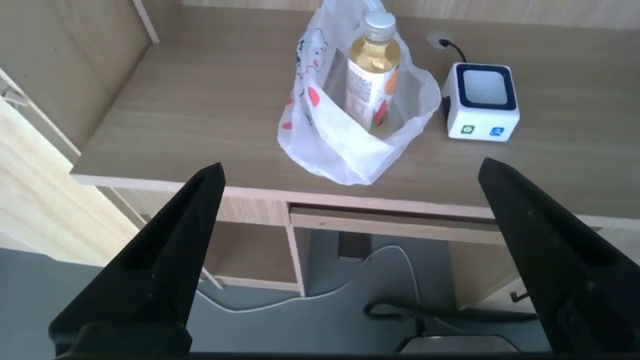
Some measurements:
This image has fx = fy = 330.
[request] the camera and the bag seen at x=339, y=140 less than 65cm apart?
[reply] Yes
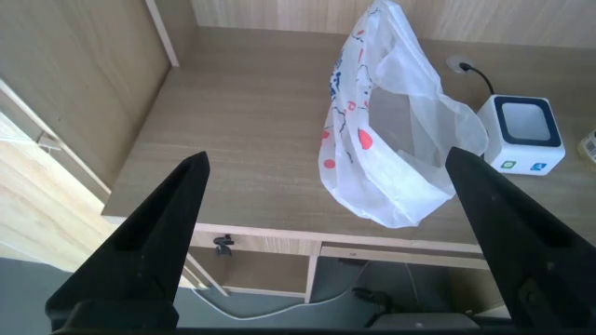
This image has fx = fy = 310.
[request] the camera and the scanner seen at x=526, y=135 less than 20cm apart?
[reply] No
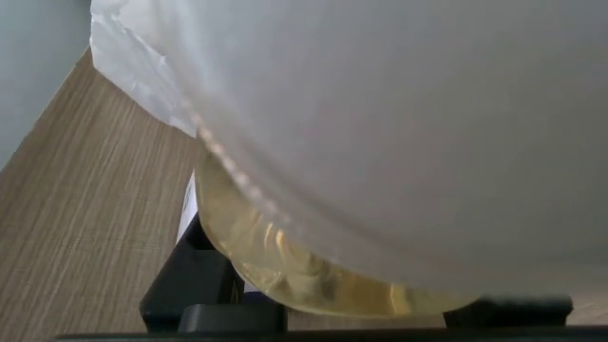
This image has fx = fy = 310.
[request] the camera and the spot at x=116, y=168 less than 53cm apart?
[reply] Yes
